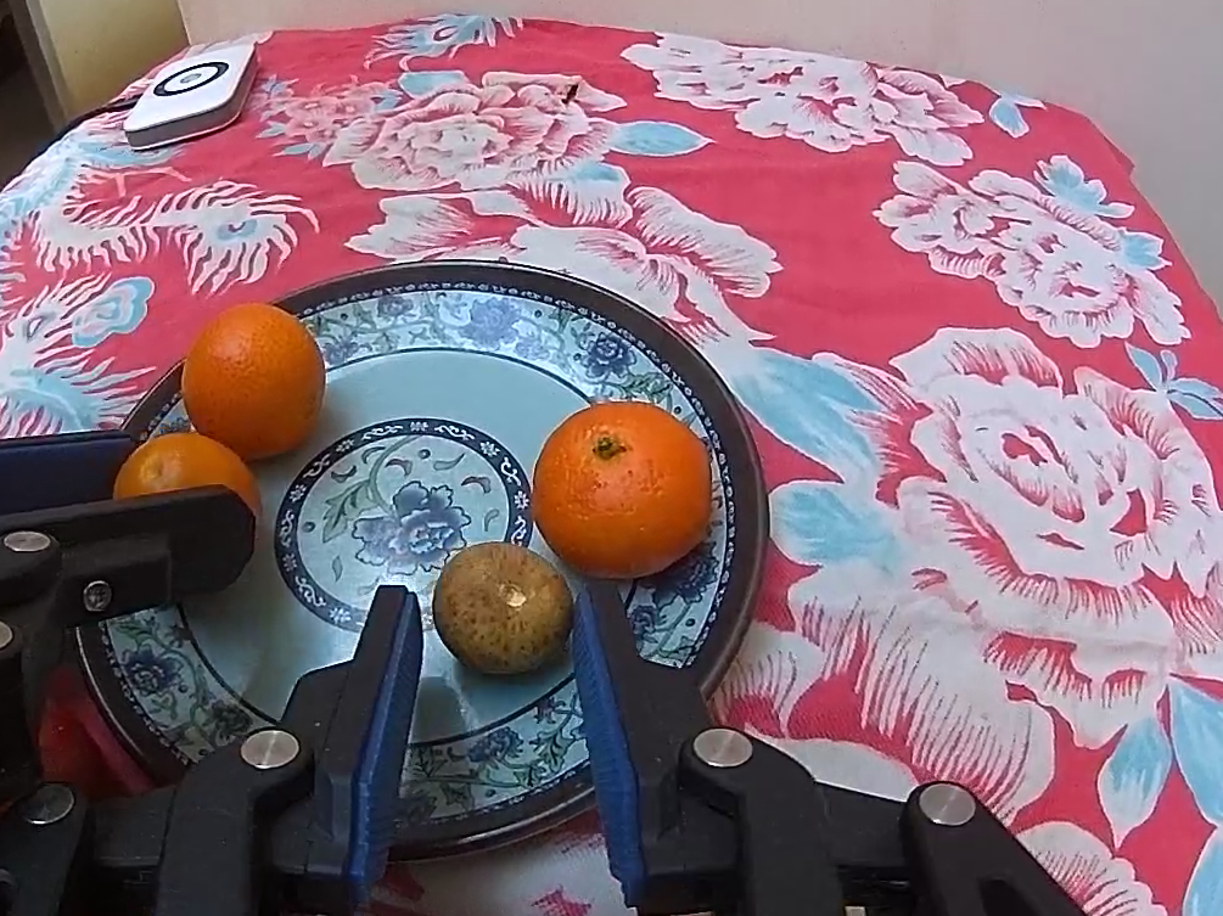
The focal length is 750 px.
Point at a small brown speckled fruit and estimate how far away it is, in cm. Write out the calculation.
Location: (504, 608)
Edge pixels: (501, 543), (501, 676)
Size in the image = 676 - 543 = 133 px
True size: about 2.3 cm
Depth = focal length * true size / size in the image = 750 * 2.3 / 133 = 13.0 cm
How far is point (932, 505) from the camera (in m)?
0.151
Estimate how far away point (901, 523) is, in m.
0.149
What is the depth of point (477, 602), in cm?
12.1
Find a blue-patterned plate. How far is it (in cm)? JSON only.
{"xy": [696, 377], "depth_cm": 16.5}
